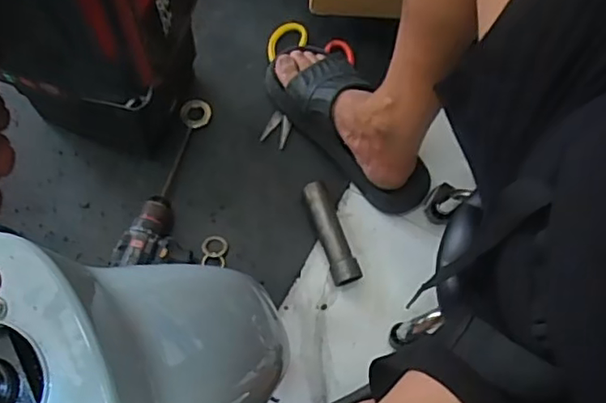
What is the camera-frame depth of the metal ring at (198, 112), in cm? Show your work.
Edge pixels: (179, 114), (212, 114)
Real size across the view ≈ 5.0 cm
Size in pixels = 212 − 179 = 33 px
Focal length ≈ 570 px
Depth = focal length × real size / size in pixels = 570 × 5.0 / 33 = 86.4 cm
